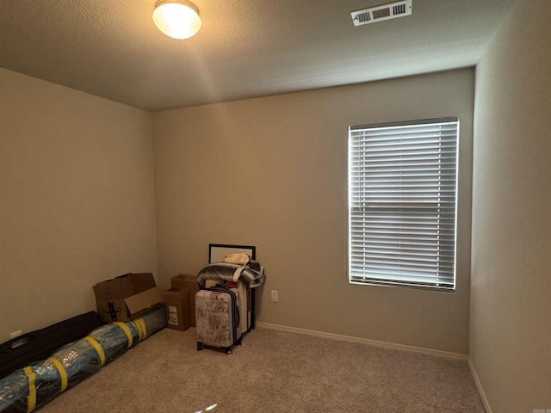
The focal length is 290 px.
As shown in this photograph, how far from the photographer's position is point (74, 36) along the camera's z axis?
1828mm

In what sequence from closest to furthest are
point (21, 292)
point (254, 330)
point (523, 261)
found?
1. point (523, 261)
2. point (21, 292)
3. point (254, 330)

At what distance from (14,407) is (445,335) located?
328 centimetres

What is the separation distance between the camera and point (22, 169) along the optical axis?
7.95ft

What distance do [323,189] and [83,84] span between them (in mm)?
2452

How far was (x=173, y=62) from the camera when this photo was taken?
2.22 m

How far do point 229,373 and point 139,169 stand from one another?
252 cm

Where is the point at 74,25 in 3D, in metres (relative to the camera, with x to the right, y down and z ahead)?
(-1.18, -1.06, 1.70)

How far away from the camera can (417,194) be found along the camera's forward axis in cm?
262

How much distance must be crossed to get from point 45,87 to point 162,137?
126cm

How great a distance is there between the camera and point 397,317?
2730 millimetres

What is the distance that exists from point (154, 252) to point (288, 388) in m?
2.41

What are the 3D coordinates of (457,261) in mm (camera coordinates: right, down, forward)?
(1572, 472, 2514)

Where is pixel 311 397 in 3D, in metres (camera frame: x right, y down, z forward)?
(0.26, 1.40, 2.13)

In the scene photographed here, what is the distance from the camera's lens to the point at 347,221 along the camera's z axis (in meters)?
2.85

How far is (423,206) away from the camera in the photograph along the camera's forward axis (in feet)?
8.54

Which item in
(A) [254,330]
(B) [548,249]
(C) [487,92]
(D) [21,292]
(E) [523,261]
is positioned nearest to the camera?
(B) [548,249]

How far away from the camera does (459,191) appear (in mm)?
2467

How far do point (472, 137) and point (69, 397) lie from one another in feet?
12.3

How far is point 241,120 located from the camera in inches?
126

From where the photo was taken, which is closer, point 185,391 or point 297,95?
point 185,391

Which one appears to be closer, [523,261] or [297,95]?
[523,261]

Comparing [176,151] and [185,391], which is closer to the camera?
[185,391]
